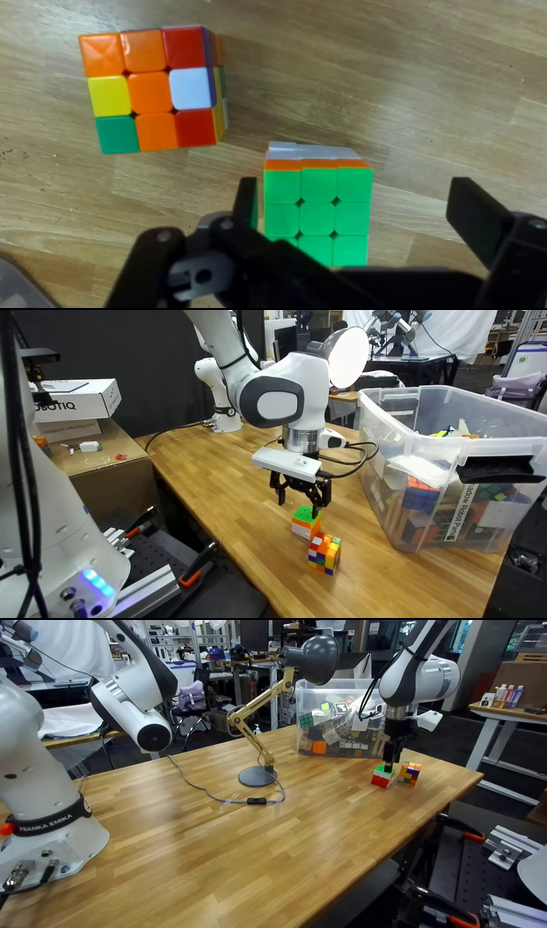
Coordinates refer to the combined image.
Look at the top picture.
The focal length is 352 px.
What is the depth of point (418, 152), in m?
0.240
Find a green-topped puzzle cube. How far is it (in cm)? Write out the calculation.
Position in the image: (317, 207)
Opposite edges: (263, 200), (370, 208)
Apparent span = sqrt((370 - 263)^2 + (208 - 200)^2) = 107 px
Real span ≈ 5.5 cm
Distance from the camera = focal length * real span / apparent span = 352 * 5.5 / 107 = 18.1 cm
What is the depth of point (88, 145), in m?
0.230
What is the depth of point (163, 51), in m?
0.159
